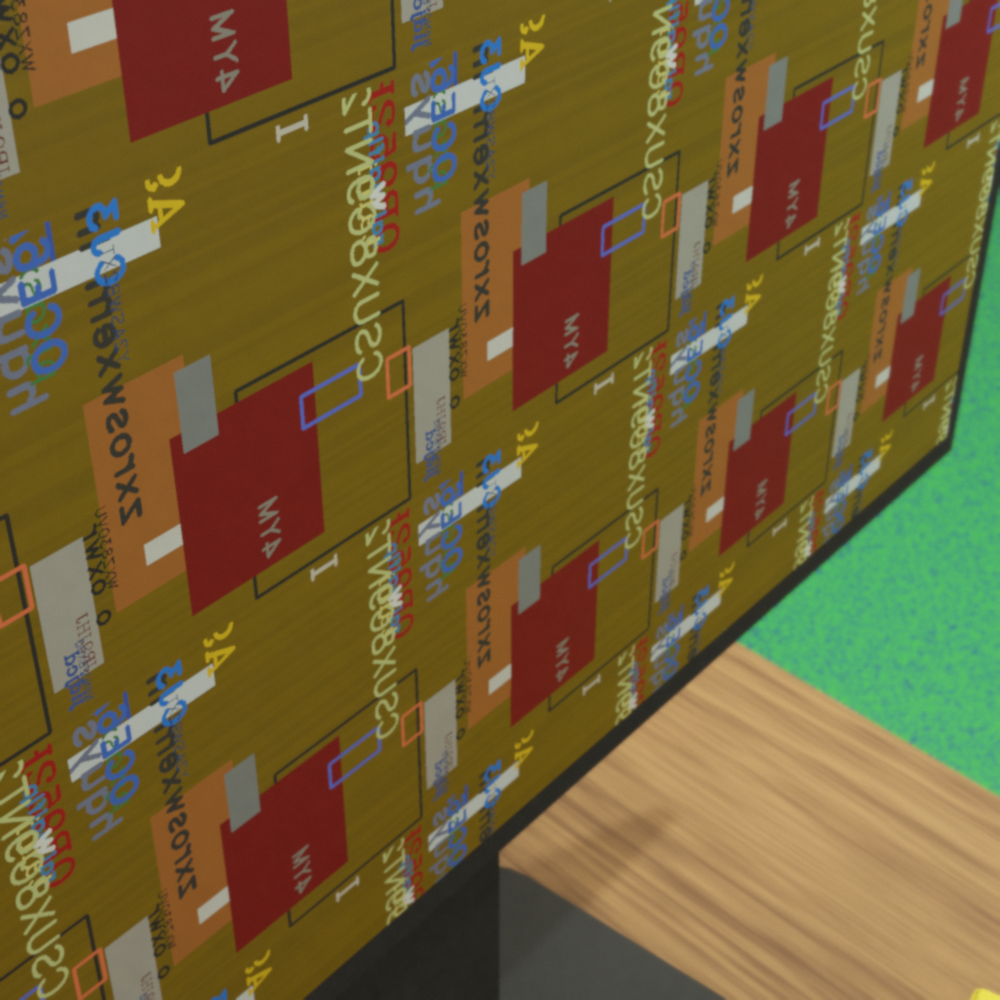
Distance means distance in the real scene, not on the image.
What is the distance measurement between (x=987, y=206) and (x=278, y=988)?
1.214 ft

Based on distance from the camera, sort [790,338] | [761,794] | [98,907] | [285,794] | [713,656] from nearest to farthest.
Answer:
[98,907] → [285,794] → [790,338] → [713,656] → [761,794]

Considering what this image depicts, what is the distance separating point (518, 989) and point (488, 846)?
14.9 cm

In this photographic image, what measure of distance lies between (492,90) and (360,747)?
16.1 centimetres

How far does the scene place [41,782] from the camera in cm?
33.5

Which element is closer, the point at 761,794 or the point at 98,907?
the point at 98,907

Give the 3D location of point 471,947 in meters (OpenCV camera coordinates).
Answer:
(-0.009, 0.139, 0.531)

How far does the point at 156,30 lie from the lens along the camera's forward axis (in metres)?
0.288

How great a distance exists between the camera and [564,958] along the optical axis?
0.632m

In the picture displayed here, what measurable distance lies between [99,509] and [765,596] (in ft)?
1.031

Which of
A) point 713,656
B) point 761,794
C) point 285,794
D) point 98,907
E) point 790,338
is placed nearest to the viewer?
point 98,907

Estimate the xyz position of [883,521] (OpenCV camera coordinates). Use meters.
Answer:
(0.448, 0.025, 1.998)

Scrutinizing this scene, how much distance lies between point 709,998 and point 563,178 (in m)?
0.342

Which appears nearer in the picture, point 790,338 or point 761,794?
point 790,338

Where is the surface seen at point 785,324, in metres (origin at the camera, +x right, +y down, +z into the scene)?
(0.086, -0.053, 0.517)

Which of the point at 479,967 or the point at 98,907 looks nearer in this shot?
the point at 98,907

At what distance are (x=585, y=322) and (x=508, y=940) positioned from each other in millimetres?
298

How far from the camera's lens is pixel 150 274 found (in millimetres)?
307

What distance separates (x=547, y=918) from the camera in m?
0.648

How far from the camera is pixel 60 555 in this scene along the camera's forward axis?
0.316 meters

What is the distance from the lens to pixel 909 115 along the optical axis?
531mm

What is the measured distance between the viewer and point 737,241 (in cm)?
47.4

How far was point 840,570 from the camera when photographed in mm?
1921
